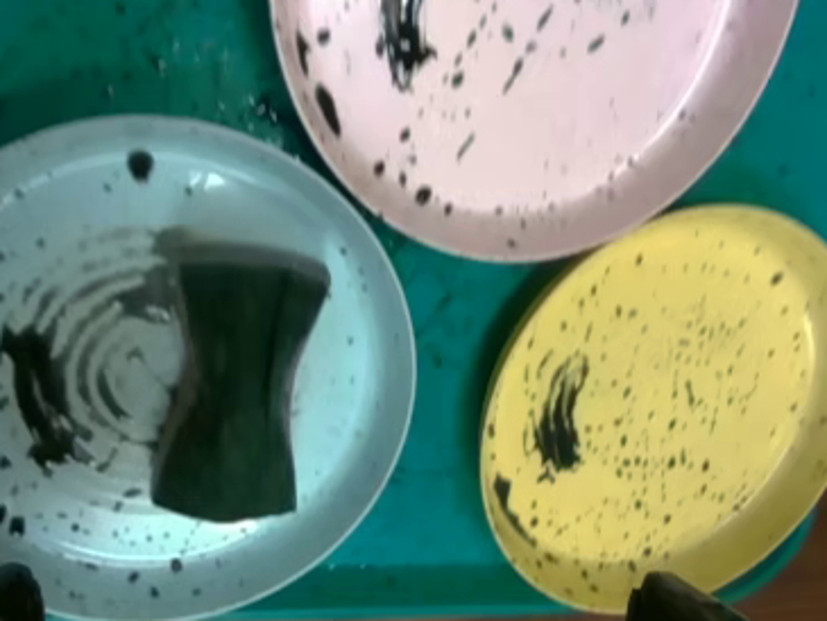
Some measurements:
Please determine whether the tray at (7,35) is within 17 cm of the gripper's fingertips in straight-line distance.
no
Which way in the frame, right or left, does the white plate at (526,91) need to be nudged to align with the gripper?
left
